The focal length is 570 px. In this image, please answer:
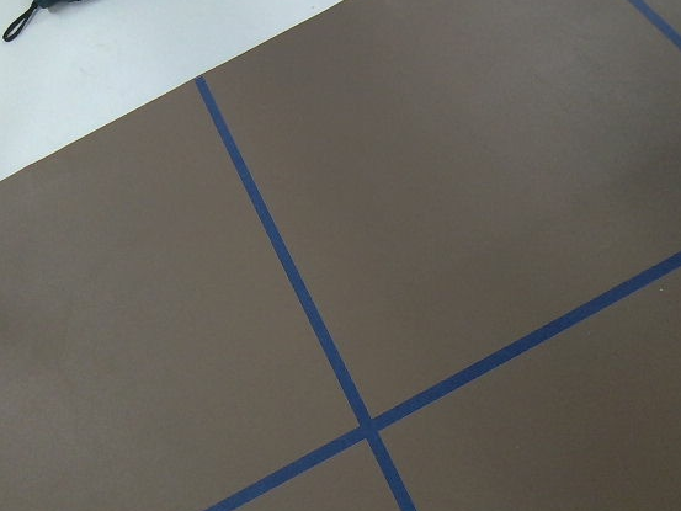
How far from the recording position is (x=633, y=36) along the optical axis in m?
0.51

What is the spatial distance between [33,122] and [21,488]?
364 mm

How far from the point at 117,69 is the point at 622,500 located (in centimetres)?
60.5

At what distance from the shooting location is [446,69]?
1.746 feet

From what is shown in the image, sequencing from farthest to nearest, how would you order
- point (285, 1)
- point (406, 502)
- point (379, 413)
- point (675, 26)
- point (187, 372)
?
point (285, 1)
point (675, 26)
point (187, 372)
point (379, 413)
point (406, 502)

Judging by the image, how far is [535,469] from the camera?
0.39 meters

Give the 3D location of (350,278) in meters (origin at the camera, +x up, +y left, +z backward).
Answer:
(-0.019, -0.008, -0.470)

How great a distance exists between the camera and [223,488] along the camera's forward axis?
0.42 metres

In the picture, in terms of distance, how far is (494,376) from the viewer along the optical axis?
41.9cm

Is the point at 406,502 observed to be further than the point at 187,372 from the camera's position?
No

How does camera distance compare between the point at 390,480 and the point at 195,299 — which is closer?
the point at 390,480

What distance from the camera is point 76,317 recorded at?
50.5 cm

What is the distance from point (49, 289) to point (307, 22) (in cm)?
35.6

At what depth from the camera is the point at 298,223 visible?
499 millimetres

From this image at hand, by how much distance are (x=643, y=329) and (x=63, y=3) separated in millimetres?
694

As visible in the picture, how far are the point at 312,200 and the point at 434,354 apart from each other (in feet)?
0.57

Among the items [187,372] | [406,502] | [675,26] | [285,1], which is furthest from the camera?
[285,1]

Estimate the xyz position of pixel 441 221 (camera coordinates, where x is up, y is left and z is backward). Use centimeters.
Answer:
(2.9, -8.4, -47.5)

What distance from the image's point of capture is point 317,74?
0.56 metres

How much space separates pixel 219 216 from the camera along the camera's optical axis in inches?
20.37

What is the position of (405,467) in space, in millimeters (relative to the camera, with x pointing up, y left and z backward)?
(-152, -47, -407)

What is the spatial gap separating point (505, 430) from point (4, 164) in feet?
1.78
